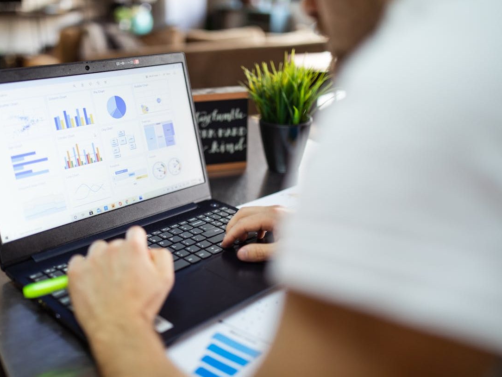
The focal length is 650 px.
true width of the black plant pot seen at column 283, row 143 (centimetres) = 9.6
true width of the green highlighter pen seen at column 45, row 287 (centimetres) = 1.6
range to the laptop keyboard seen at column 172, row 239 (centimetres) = 86.3
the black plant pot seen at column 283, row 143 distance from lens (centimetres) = 114.5
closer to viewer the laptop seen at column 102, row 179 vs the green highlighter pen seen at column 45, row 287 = green highlighter pen
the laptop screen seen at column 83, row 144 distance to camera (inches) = 33.4
